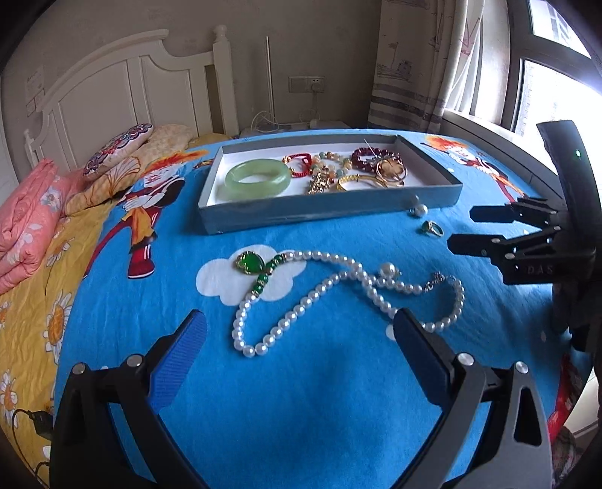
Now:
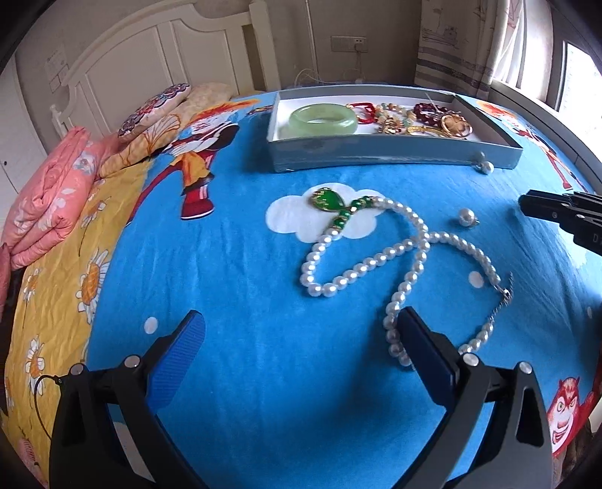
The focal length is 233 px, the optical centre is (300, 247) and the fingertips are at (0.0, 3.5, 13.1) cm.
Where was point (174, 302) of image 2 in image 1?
[122, 354]
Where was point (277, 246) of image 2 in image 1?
[203, 309]
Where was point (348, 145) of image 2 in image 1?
[274, 207]
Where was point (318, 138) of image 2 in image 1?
[245, 202]
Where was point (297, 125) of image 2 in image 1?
[230, 186]
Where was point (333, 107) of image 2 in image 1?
[269, 162]
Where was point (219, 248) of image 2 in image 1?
[157, 309]
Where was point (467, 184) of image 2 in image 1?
[396, 232]
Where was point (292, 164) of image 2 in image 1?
[222, 227]
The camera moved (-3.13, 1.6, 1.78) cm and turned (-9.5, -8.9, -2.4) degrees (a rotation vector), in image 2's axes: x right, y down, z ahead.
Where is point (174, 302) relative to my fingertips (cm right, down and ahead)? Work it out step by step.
In image 1: (122, 354)
Lens distortion: too large to triangulate
Depth by eye ≈ 13.6 cm
Right of the camera ≈ -8.4 cm
Down from the camera ≈ 3.6 cm
From the fingertips = (right, down, depth) - fingertips = (-8.4, 3.6, 13.6) - (0.0, 3.5, 13.1) = (-8.4, 0.1, 0.5) cm
If I closed now, would that point be between the fingertips? no
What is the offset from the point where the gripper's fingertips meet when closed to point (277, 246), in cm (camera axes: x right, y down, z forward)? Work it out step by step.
In image 1: (203, 309)
Lens distortion: too large to triangulate
Depth by eye ≈ 15.3 cm
Right of the camera = (x - centre x) × depth / focal length = (277 - 300) × 15.3 / 233 = -1.5 cm
Down from the camera = (y - centre y) × depth / focal length = (246 - 247) × 15.3 / 233 = -0.1 cm
From the fingertips = (right, down, depth) - fingertips = (-1.5, -0.1, 15.3) - (0.0, 3.5, 13.1) = (-1.5, -3.6, 2.2) cm
If I closed now, would that point be between the fingertips? no
